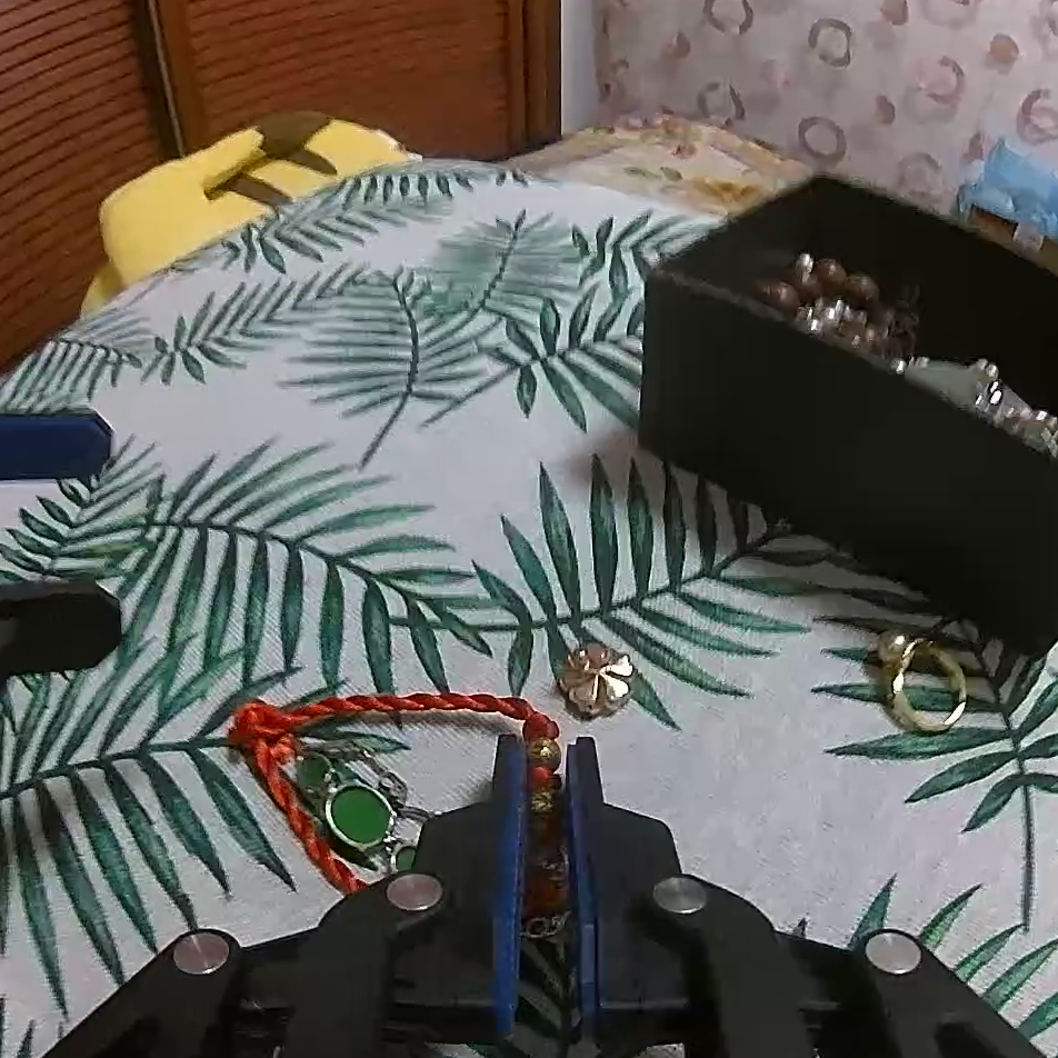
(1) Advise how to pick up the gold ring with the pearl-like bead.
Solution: Grip the band gently, avoiding the bead.
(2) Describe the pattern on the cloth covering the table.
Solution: The cloth has green palm-like leaves printed on a white background.
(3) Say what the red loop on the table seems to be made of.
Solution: It seems to be made of twisted or braided cord with some beads on it.
